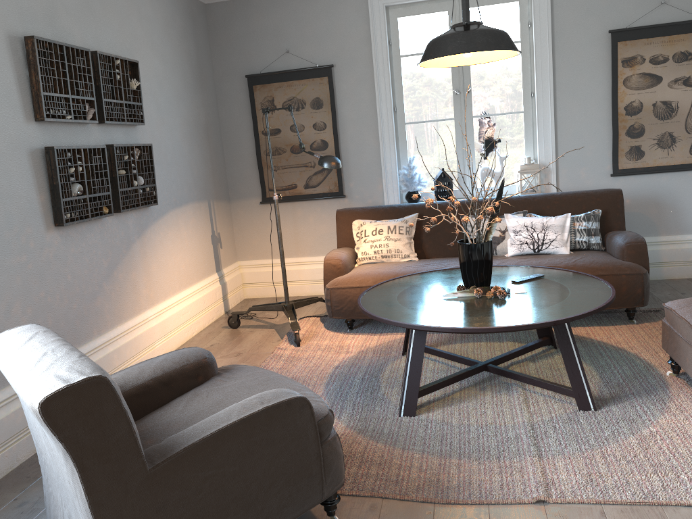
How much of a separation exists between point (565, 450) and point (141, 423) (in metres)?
1.65

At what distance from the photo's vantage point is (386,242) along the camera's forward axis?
446cm

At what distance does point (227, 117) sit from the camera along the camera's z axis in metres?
5.39

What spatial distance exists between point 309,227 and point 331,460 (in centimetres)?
360

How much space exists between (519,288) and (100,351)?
237 centimetres

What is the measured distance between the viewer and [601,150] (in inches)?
192

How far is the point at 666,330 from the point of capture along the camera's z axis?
9.65ft

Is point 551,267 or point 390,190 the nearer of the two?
point 551,267

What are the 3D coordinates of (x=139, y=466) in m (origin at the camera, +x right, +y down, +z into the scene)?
(-0.54, 0.55, 1.57)

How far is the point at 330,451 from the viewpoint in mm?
1975

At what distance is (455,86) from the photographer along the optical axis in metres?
5.02

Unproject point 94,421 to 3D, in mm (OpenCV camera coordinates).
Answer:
(-623, 410, 1484)

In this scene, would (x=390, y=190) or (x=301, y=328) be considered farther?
(x=390, y=190)

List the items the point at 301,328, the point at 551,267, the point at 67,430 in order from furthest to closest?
the point at 301,328 > the point at 551,267 > the point at 67,430

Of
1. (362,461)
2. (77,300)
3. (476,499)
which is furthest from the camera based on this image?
(77,300)

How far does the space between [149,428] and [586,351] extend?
248 cm

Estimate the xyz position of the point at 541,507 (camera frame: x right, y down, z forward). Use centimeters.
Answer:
(68, 88, 208)

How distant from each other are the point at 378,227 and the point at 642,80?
2375mm

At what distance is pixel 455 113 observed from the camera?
5.06 metres

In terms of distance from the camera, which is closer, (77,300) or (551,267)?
(77,300)

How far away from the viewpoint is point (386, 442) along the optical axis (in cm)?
262

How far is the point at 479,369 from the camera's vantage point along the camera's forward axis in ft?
10.4

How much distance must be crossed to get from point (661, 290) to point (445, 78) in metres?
2.41
